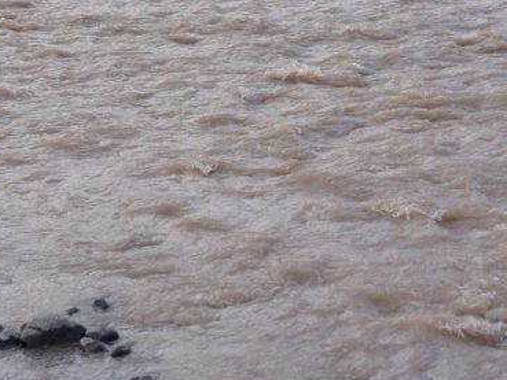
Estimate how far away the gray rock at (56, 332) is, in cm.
557.2
